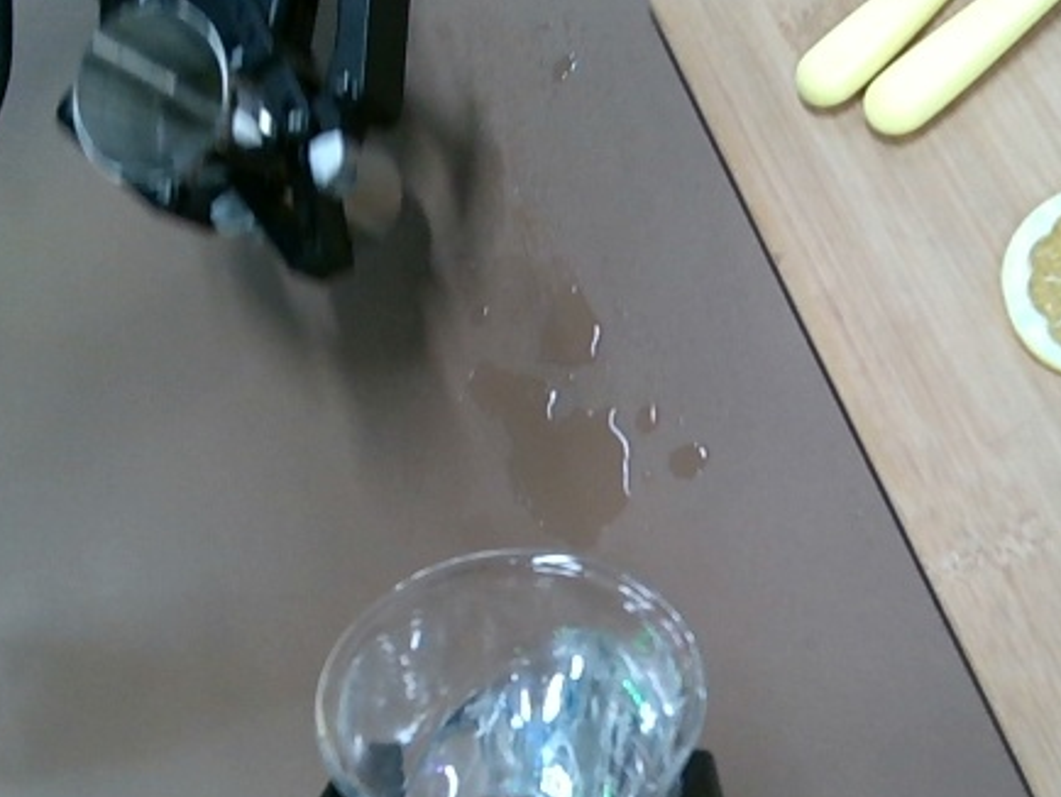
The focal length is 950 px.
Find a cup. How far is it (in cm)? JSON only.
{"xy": [512, 707], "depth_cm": 17.0}
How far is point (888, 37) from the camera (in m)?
0.294
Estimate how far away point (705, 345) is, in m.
0.327
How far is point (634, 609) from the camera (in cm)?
19.9
